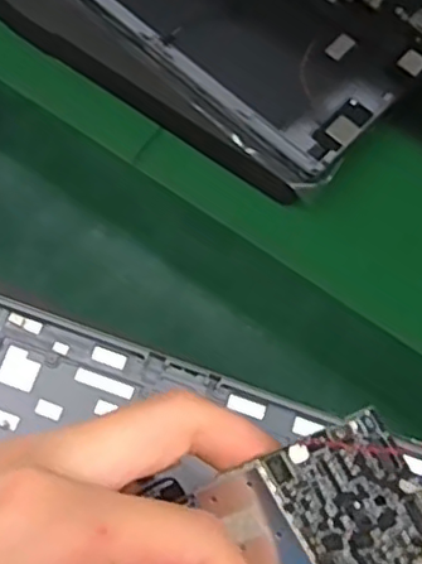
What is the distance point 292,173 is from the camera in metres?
0.428

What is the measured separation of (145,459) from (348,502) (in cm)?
4.9

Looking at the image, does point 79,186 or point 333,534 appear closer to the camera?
point 333,534

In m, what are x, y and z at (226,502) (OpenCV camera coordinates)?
(0.003, 0.054, 0.176)

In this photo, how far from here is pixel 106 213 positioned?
0.418 m

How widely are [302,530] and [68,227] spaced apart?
0.883 feet

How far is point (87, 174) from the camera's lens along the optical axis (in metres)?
0.426

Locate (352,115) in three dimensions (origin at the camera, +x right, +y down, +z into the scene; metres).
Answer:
(0.082, -0.099, 0.449)

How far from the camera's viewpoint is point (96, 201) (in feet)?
1.379

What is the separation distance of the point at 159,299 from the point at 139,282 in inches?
0.59

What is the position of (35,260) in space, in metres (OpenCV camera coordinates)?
(-0.097, -0.012, 0.394)

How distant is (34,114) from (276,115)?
0.145 m

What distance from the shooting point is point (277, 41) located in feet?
1.535

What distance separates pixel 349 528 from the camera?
174mm

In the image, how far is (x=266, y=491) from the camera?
0.576 feet

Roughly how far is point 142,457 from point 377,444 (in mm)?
53

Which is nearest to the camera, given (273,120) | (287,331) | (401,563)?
(401,563)

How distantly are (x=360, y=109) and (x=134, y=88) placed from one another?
0.136 metres

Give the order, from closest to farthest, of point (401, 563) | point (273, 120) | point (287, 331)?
1. point (401, 563)
2. point (287, 331)
3. point (273, 120)

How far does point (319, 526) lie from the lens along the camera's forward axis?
0.175 metres

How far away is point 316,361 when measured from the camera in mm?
396

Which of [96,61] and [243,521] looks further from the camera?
[96,61]
